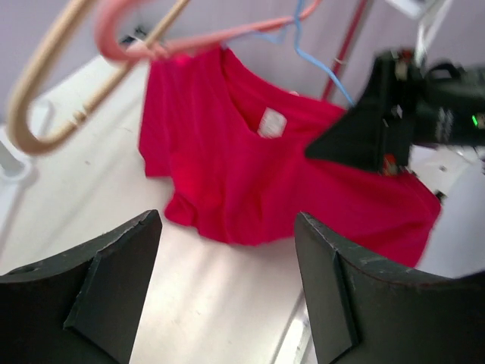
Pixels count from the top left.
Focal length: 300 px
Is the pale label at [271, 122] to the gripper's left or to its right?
right
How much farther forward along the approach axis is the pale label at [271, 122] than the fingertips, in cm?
18.9 cm forward.
